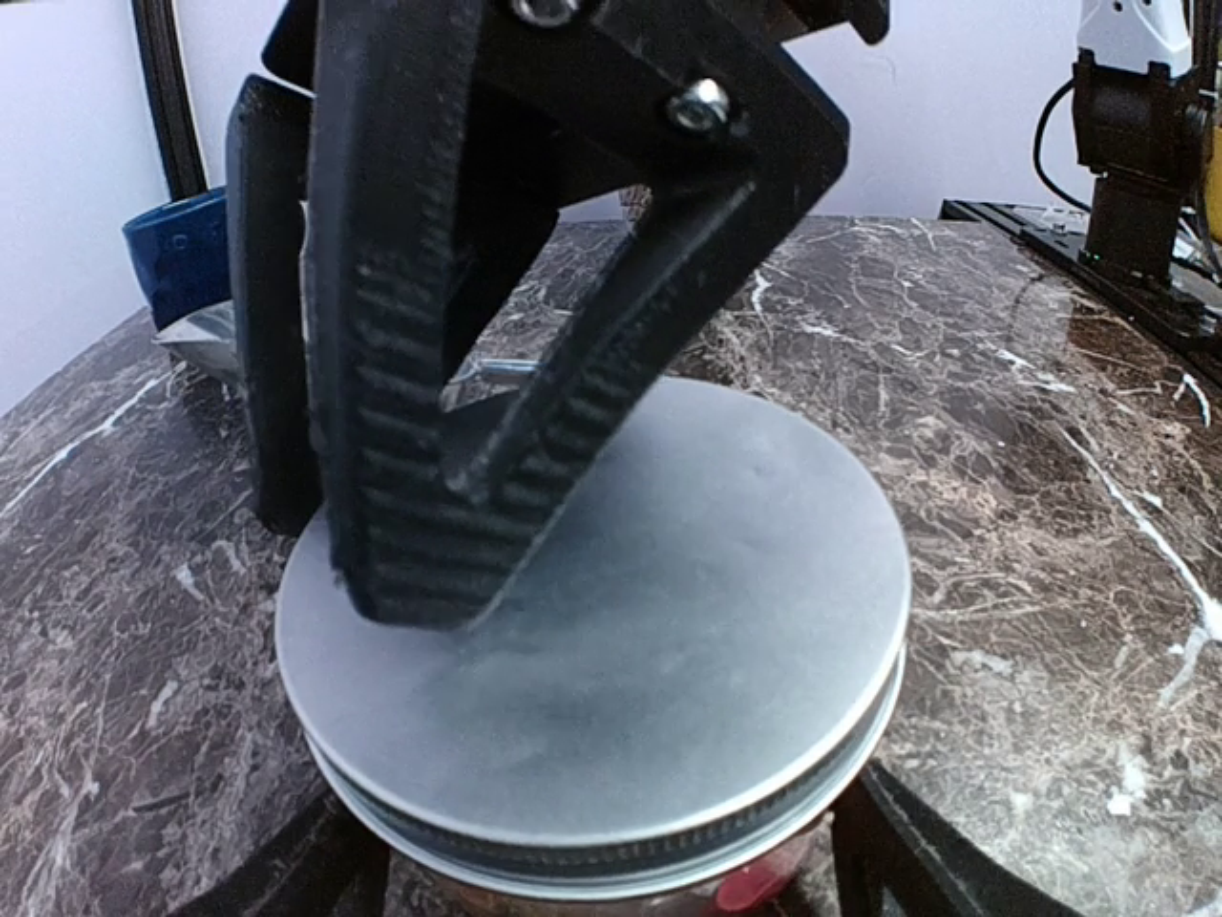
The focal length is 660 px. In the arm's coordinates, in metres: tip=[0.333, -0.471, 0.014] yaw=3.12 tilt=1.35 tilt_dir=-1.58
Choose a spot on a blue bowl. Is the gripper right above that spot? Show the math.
Blue bowl: pixel (176, 239)
Going straight down, the gripper lands at: (612, 809)
Offset right in the picture ≈ -0.240 m
Offset up in the picture ≈ 0.283 m
Picture right, in the arm's axes = (cos(yaw), sin(yaw)) = (cos(3.12), sin(3.12)) = (-1.000, 0.022)
Picture up, in the arm's axes = (-sin(yaw), cos(yaw)) = (-0.022, -1.000)
Move = offset right · picture right + offset up · picture up = -0.240 · (-1.000, 0.022) + 0.283 · (-0.022, -1.000) = (0.234, -0.288) m
New position = tip + move = (0.333, -0.471) + (0.234, -0.288) = (0.567, -0.759) m
Length of the move = √(0.234² + (-0.288)²) = 0.371 m
Lined up (within 0.02 m)? 0.371 ≥ 0.02, so no
